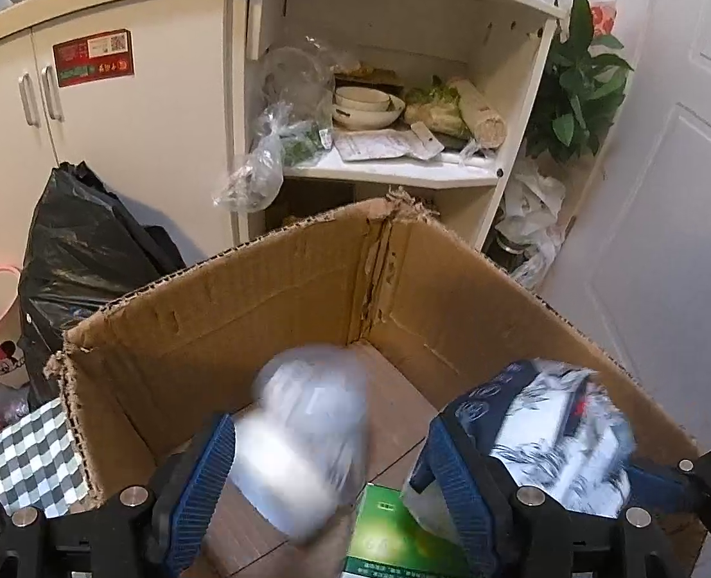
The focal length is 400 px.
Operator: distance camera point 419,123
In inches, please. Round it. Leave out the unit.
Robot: 30
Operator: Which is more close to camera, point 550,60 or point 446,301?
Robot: point 446,301
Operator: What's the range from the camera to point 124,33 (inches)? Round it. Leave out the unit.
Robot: 16
